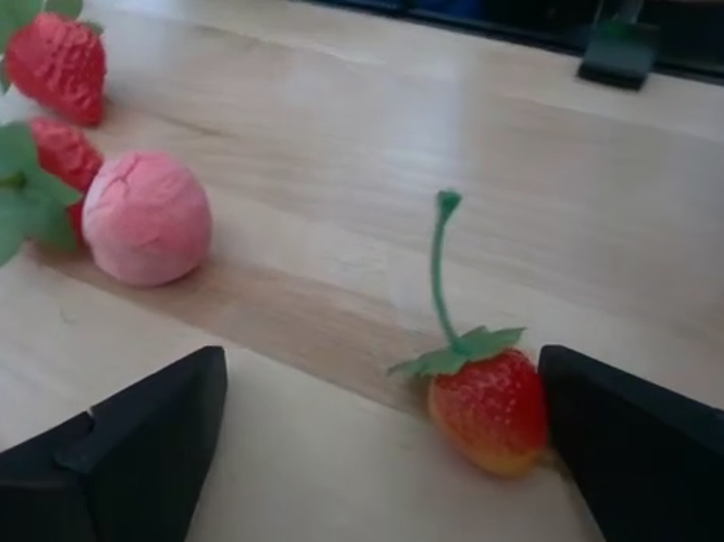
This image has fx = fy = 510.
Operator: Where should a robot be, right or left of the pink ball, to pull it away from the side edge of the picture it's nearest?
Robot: Right.
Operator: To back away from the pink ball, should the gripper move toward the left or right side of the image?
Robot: Right.
